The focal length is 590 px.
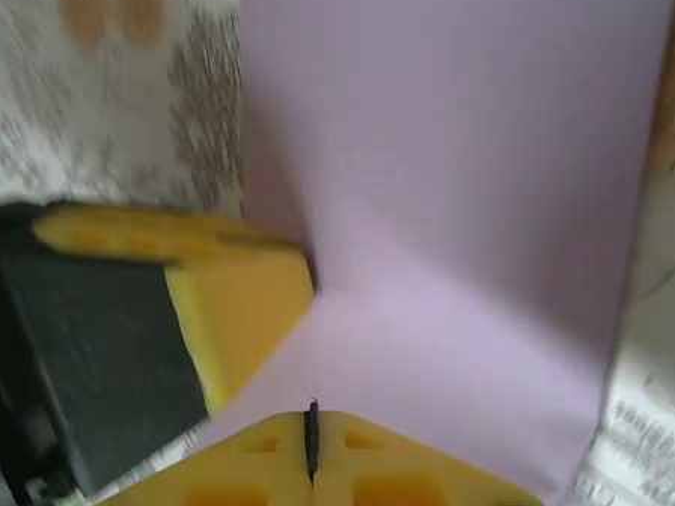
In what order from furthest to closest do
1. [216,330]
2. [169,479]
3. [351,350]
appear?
1. [351,350]
2. [216,330]
3. [169,479]

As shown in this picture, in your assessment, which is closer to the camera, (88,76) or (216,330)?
(216,330)

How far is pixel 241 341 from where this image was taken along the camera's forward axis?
0.130 m

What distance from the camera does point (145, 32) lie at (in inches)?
6.89

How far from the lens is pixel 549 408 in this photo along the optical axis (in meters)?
0.114

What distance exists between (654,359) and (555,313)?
0.055 ft

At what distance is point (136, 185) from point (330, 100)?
10.1 cm

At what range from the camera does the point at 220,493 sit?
0.072 m

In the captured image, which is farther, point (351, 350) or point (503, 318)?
point (351, 350)

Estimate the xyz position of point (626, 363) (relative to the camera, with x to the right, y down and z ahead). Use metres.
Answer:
(0.048, 0.018, 0.101)

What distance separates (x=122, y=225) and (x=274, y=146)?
42 mm

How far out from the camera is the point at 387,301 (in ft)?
0.442

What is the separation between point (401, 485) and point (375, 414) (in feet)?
0.247

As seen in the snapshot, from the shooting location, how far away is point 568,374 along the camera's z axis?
0.109 meters

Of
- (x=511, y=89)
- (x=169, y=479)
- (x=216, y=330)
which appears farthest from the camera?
(x=216, y=330)

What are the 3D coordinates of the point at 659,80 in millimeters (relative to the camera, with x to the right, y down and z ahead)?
(47, -25, 86)

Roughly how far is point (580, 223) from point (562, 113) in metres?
0.018

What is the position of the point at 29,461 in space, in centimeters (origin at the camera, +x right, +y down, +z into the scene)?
(-7.1, 4.8, 13.3)

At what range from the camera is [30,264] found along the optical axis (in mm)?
111

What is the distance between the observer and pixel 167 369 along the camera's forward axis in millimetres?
123

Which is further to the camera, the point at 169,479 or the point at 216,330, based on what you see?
the point at 216,330

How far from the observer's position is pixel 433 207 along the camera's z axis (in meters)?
0.119

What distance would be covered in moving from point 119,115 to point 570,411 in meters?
0.167
